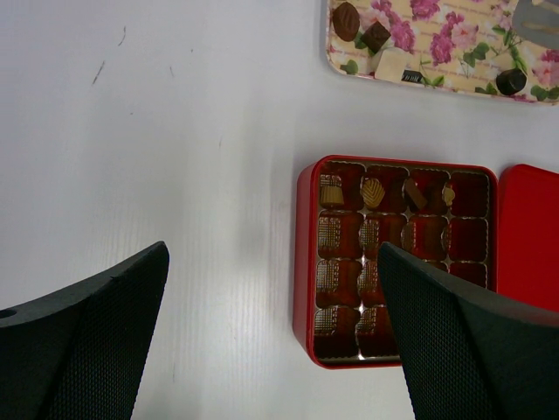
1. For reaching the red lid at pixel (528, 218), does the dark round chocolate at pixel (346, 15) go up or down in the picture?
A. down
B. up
A
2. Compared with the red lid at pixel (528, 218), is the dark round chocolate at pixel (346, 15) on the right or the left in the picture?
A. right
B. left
B
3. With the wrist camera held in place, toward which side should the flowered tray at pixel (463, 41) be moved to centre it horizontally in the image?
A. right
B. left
B
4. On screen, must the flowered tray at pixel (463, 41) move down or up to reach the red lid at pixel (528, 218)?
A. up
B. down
B
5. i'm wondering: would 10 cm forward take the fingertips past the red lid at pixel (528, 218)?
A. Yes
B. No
B
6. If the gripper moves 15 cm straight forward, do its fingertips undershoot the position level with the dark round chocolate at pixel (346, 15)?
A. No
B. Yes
B
